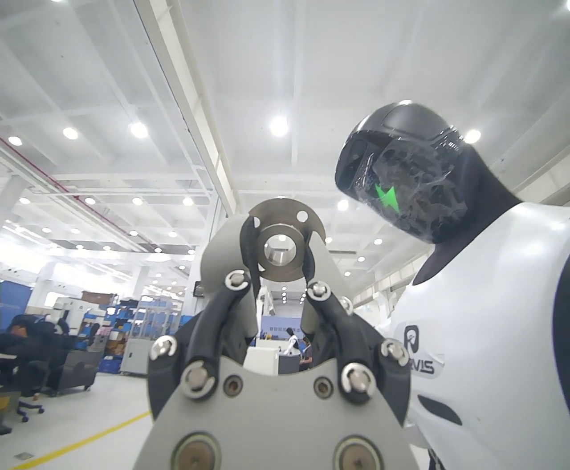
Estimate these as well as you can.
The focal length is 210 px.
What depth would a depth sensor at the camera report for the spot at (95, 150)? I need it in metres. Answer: 8.32
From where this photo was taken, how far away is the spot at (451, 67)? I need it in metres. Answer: 5.09
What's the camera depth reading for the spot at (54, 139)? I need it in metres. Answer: 8.07
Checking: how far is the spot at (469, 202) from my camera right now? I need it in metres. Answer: 0.27
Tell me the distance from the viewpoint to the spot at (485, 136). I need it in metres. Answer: 6.58
